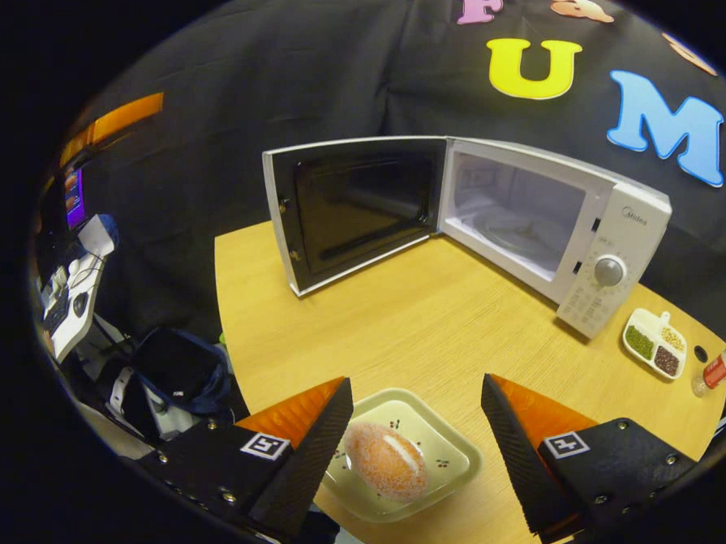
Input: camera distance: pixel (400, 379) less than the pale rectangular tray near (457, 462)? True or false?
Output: false
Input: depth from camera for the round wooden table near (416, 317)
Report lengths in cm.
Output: approximately 35.1 centimeters
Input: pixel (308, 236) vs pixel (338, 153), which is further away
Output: pixel (308, 236)
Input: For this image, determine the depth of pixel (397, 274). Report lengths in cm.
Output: approximately 43.6 centimeters
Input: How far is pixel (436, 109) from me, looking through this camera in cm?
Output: approximately 75.0 centimeters
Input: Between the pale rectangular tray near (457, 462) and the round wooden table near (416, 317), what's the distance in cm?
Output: approximately 22.4 centimeters
